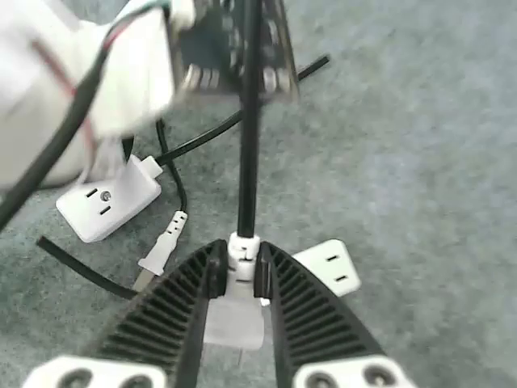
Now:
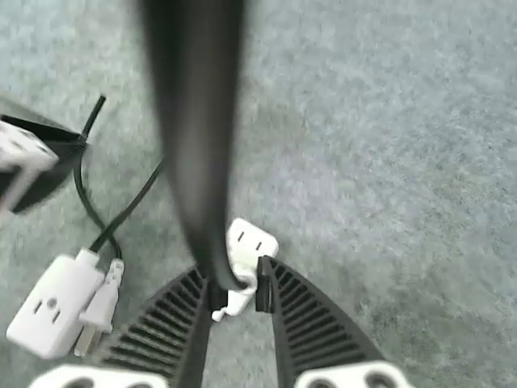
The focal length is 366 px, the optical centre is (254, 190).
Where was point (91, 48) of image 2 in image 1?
out of view
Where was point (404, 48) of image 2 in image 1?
out of view
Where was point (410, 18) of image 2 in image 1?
out of view
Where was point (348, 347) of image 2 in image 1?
on the gripper
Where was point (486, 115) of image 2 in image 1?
out of view
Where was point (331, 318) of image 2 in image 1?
on the gripper
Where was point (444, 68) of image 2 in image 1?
out of view
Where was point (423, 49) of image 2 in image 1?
out of view
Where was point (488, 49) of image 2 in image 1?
out of view
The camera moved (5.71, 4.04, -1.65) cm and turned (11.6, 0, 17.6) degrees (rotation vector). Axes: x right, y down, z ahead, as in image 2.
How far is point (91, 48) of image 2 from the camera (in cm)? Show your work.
In image 1: out of view, so can't triangulate
Depth by eye ≈ 30.7 cm
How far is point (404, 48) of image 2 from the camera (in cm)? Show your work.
In image 1: out of view, so can't triangulate
Depth by eye ≈ 31.8 cm
